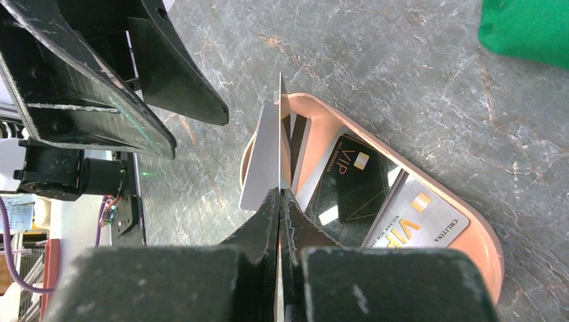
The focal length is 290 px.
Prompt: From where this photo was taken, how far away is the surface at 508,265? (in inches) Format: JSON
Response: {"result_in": 6.2}

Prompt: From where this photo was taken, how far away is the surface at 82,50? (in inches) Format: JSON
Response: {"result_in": 5.4}

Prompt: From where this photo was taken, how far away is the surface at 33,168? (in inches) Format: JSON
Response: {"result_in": 15.6}

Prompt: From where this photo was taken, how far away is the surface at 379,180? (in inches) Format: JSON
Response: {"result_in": 7.8}

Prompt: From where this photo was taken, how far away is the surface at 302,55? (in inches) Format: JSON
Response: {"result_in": 11.1}

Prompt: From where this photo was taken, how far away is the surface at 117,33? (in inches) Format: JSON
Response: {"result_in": 7.5}

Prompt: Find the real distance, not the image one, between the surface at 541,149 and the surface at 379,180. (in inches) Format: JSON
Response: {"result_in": 3.4}

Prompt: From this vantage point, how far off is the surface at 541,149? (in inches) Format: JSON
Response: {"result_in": 6.1}

